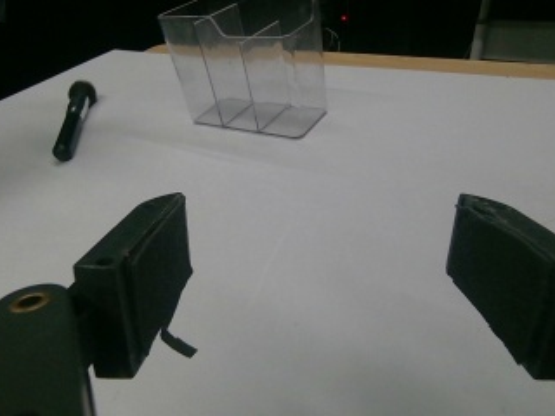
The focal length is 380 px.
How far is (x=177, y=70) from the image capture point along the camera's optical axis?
345 millimetres

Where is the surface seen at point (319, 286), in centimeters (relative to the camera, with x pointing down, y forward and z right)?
(4.3, 20.3, 2.3)

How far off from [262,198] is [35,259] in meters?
0.158

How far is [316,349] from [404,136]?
19.9 centimetres

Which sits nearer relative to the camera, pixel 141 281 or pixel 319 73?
pixel 141 281

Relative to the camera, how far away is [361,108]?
0.353 metres

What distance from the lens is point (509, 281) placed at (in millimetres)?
77

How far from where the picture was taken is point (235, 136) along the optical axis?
349mm

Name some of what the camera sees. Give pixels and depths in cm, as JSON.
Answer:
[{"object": "pen", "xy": [71, 120], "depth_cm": 39.9}]

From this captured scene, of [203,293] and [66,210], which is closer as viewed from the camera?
[203,293]

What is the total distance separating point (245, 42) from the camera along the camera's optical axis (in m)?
0.285

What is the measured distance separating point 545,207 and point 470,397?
0.134 m

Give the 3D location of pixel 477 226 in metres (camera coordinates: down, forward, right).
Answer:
(0.004, 0.086, 0.047)

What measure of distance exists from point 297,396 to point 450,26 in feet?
5.535

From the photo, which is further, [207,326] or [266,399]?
[207,326]

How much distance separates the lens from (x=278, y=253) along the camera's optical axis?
0.226m

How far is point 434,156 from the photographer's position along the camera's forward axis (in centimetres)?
27.6

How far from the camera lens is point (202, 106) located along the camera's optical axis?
0.359 meters
